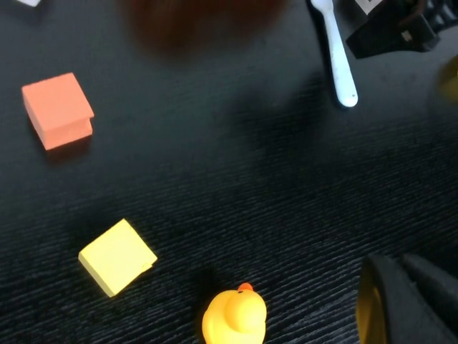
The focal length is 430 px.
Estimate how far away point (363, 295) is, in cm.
11.0
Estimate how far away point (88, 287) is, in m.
0.306
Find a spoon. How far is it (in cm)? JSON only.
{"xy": [346, 89], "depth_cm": 45.2}
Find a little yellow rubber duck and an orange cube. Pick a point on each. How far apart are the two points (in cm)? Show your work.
Little yellow rubber duck: pixel (236, 314), depth ≈ 29.7 cm
Orange cube: pixel (59, 110), depth ≈ 30.9 cm
Gap across the image ≈ 18.9 cm
Depth gap = 30.9 - 29.7 = 1.2 cm
Distance = √(gap across the image² + depth gap²) = √(18.9² + 1.2²) = 18.9 cm
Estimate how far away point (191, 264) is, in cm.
33.5
